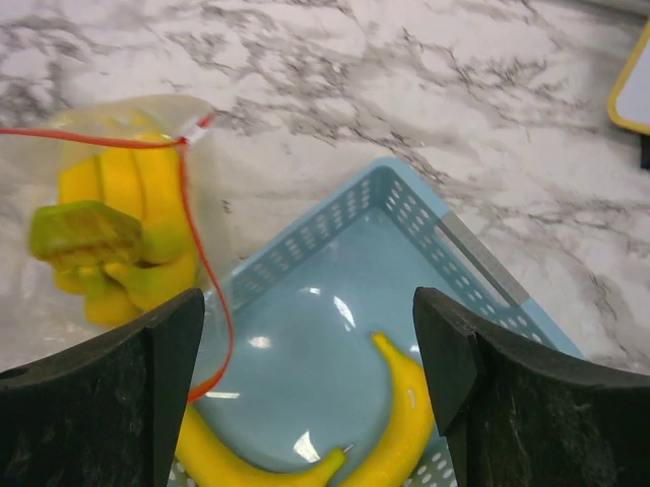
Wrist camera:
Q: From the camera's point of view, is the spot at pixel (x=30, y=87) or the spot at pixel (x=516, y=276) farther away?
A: The spot at pixel (x=30, y=87) sits farther back.
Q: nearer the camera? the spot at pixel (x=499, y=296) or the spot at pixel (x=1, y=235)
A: Going with the spot at pixel (x=499, y=296).
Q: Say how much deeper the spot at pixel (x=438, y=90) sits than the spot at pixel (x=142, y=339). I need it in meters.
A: It's 0.302 m deeper.
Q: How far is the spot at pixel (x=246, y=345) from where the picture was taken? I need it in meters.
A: About 0.354 m.
